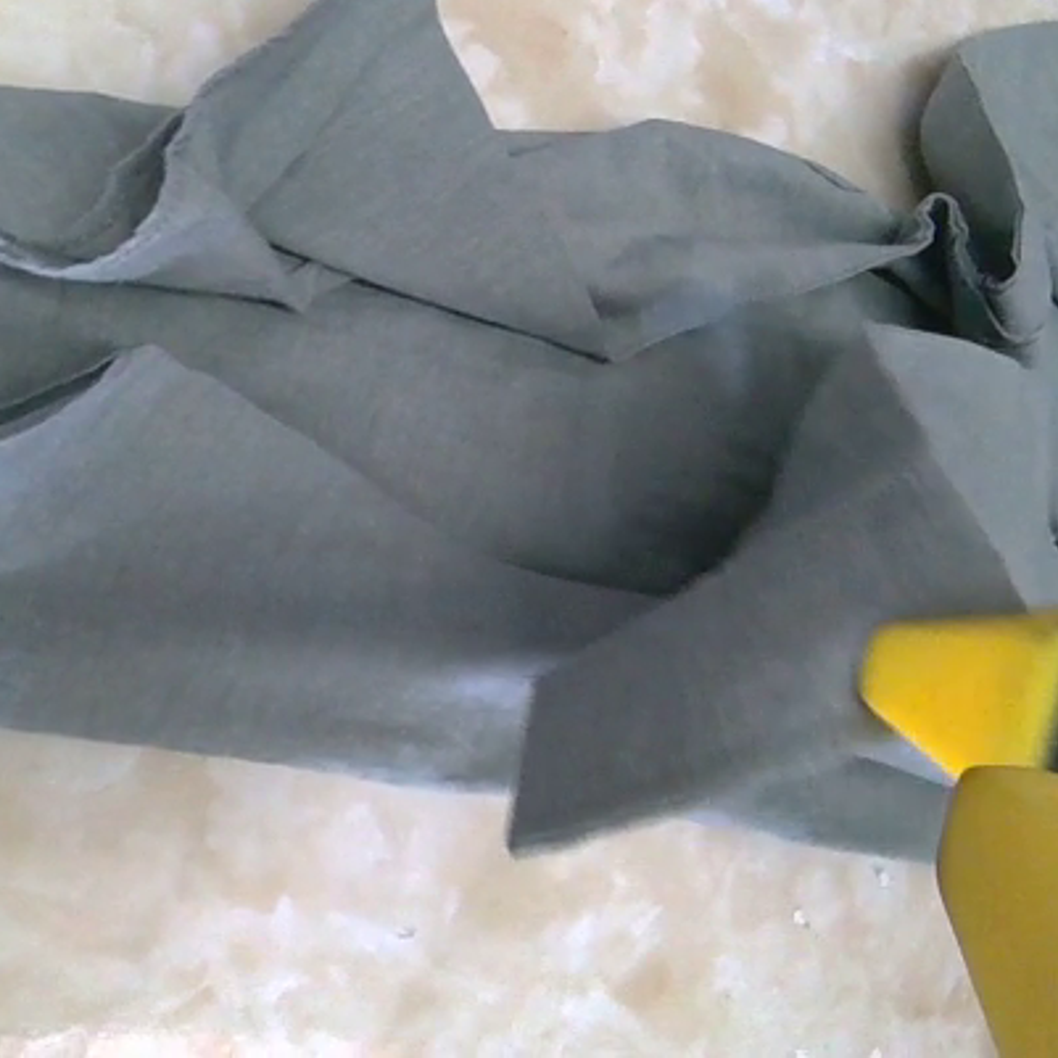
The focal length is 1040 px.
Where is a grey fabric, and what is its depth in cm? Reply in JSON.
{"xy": [315, 418], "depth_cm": 30.9}
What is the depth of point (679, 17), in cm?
38.0
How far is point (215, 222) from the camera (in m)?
0.239
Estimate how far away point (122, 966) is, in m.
0.280
